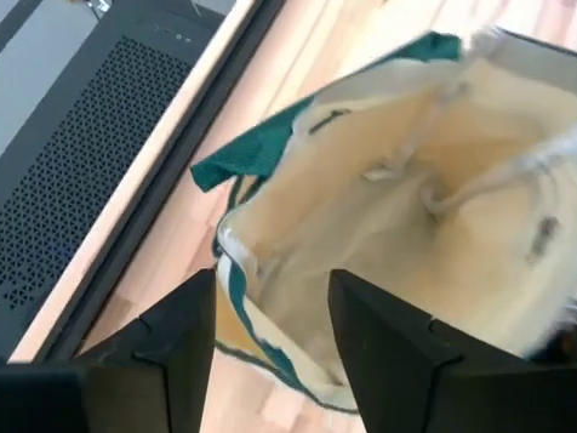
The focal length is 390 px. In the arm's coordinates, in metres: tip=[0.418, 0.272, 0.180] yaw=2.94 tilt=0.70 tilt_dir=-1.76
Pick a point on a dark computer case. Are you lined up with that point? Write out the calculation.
Dark computer case: at (79, 170)
Spot straight below the gripper: (253, 346)
Offset right in the image ≈ -0.214 m
Offset up in the image ≈ 0.206 m
Image right, in the arm's axes = (cos(yaw), sin(yaw)) = (cos(2.94), sin(2.94)) = (-0.980, 0.200)
Image up, in the arm's axes = (-sin(yaw), cos(yaw)) = (-0.200, -0.980)
Move = offset right × image right + offset up × image up = -0.214 × (-0.980, 0.200) + 0.206 × (-0.200, -0.980) = (0.169, -0.245) m
Goal = tip + move = (0.418, 0.272) + (0.169, -0.245) = (0.587, 0.027) m
Distance to move = √(0.169² + (-0.245)²) = 0.298 m
Lined up (within 0.02 m)? 0.298 ≥ 0.02, so no
